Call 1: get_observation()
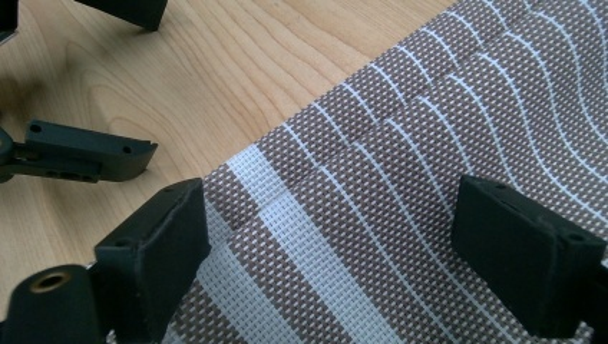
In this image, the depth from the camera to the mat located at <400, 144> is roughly 0.090 m.
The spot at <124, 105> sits 0.160 m from the camera.
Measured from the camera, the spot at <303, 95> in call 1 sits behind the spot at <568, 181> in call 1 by 0.047 m.
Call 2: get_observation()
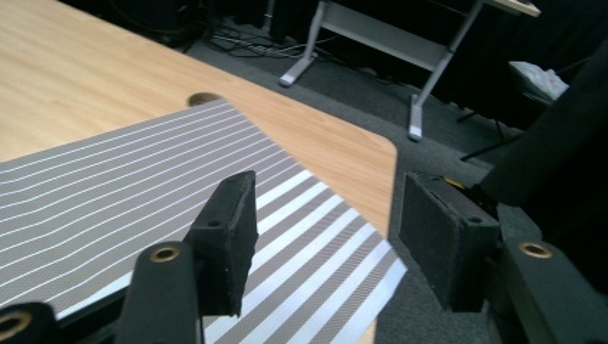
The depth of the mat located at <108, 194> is 0.267 m.
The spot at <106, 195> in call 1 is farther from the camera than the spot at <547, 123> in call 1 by 0.035 m.
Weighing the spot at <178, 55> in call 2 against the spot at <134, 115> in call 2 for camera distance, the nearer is the spot at <134, 115> in call 2.
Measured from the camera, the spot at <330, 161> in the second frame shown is 0.379 m away.
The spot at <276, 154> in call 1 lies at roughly 0.099 m from the camera.
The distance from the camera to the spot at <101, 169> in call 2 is 0.281 m.
